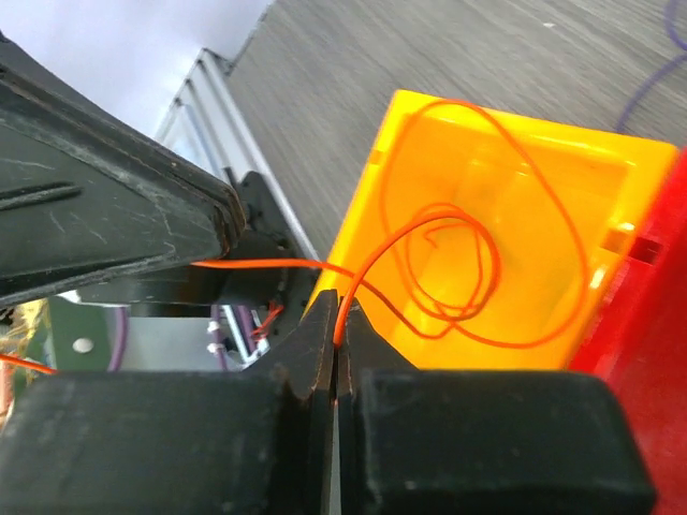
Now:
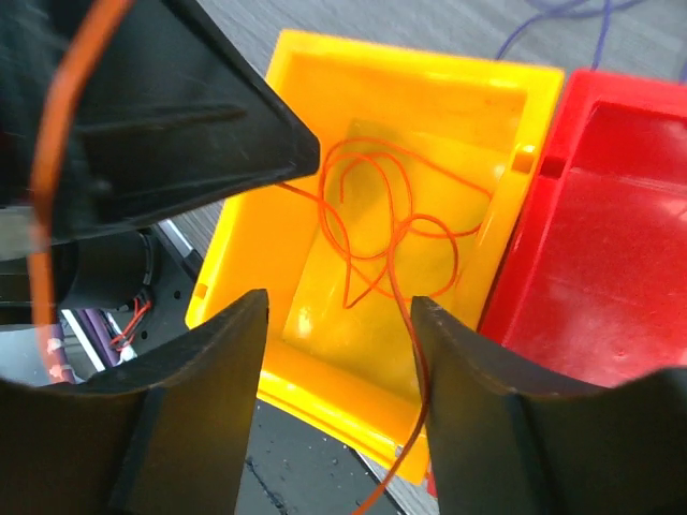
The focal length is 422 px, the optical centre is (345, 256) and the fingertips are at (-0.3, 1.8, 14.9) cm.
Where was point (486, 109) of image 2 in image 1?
[593, 172]
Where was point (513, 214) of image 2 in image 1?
[597, 294]
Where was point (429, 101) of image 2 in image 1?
[536, 158]
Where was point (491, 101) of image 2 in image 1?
[595, 166]
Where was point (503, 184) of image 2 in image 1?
[595, 256]
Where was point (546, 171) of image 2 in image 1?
[641, 254]
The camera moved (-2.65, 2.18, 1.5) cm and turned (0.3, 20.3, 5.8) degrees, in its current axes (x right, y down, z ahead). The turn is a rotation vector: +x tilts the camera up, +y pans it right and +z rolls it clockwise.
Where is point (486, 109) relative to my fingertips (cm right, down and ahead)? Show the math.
Same point in image 1: (593, 172)
Lens distortion: small
Corrected for the turn = (593, 172) rotated by (-0.3, -20.3, -5.8) degrees = (413, 170)
Shift in x = 413 − 486 = -73 px
Pixels from centre = 413 − 345 = 68 px
Depth = (focal length × move right − pixels from centre × move ahead) / shift = (422 × (-2.65) − 68 × 1.5) / (-73) = (-1118.3 − 102) / (-73) = -1220.3 / (-73) = 16.7 cm
Right of the camera = (x − centre x) × depth / focal length = (486 − 345) × 16.7 / 422 = 5.6 cm
Down from the camera = (y − centre y) × depth / focal length = (109 − 256) × 16.7 / 422 = -5.8 cm
From the fingertips = (right, down, depth) − fingertips = (5.6, -5.8, 16.7) − (-0.3, 1.8, 14.9) = (5.9, -7.6, 1.8) cm
Between the fingers? no
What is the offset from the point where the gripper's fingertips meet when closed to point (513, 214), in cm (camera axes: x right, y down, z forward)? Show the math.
Same point in image 1: (597, 294)
Lens distortion: small
Corrected for the turn = (597, 294) rotated by (-0.3, -20.3, -5.8) degrees = (426, 276)
Shift in x = 426 − 513 = -87 px
Pixels from centre = 426 − 345 = 81 px
Depth = (focal length × move right − pixels from centre × move ahead) / shift = (422 × (-2.65) − 81 × 1.5) / (-87) = (-1118.3 − 121.5) / (-87) = -1239.8 / (-87) = 14.3 cm
Right of the camera = (x − centre x) × depth / focal length = (513 − 345) × 14.3 / 422 = 5.7 cm
Down from the camera = (y − centre y) × depth / focal length = (214 − 256) × 14.3 / 422 = -1.4 cm
From the fingertips = (right, down, depth) − fingertips = (5.7, -1.4, 14.3) − (-0.3, 1.8, 14.9) = (6.0, -3.2, -0.6) cm
Between the fingers? no
